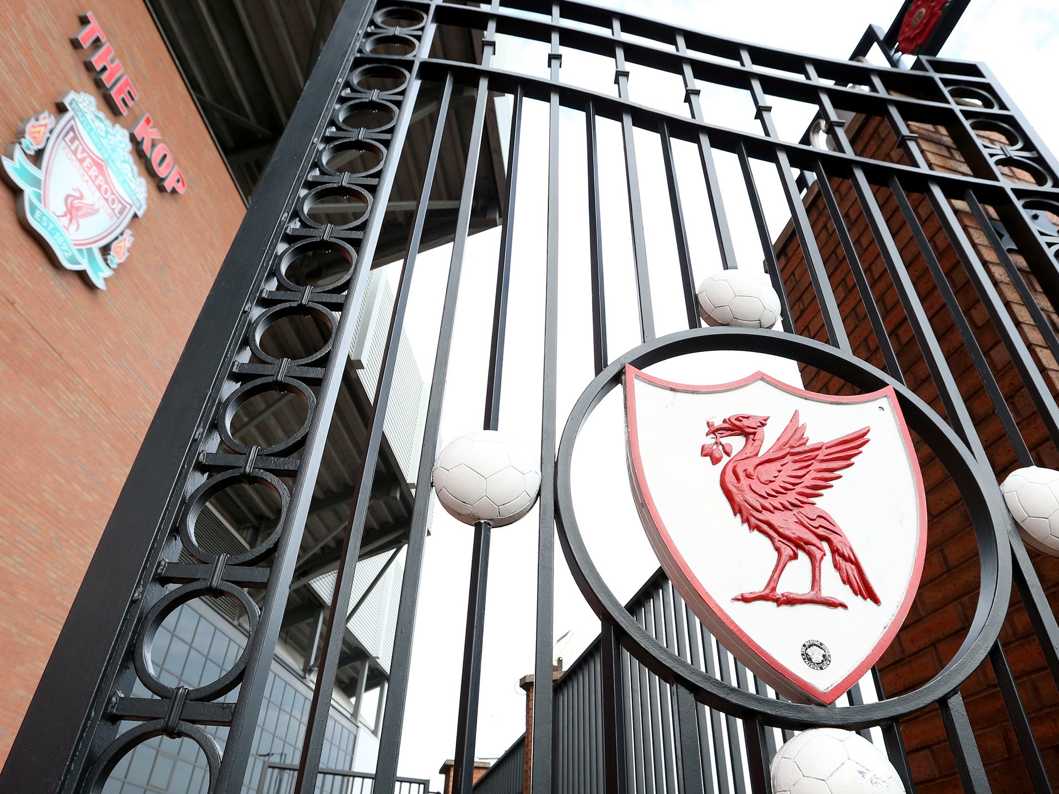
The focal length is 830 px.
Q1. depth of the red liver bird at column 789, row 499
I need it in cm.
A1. 150.3 cm

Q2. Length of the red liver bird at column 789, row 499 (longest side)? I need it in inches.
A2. 15.4 in

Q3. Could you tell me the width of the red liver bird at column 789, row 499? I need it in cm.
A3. 27.0 cm

